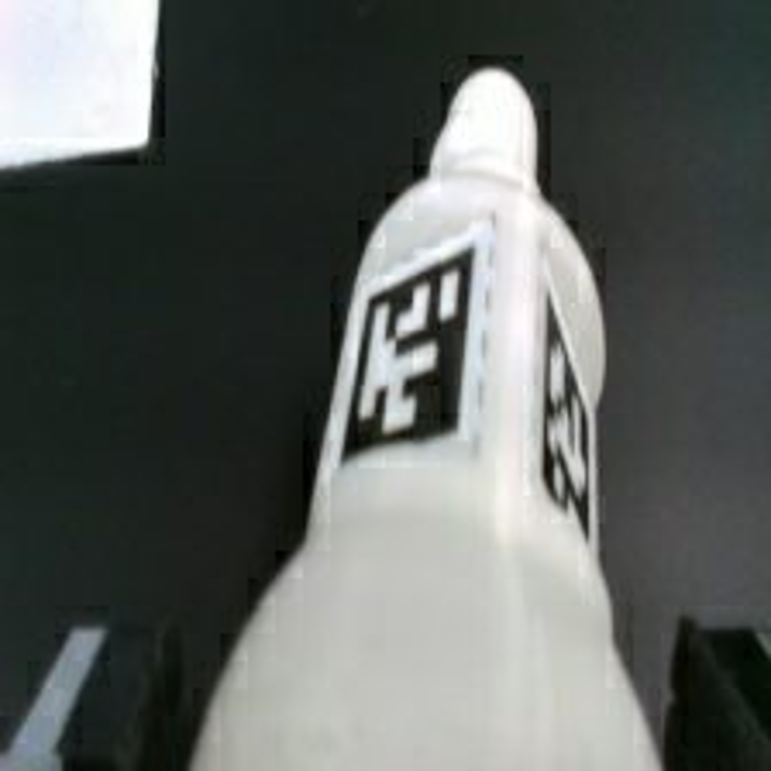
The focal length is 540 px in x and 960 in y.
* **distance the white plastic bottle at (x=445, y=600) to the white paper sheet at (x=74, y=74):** 14.8 centimetres
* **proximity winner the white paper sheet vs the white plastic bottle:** the white plastic bottle
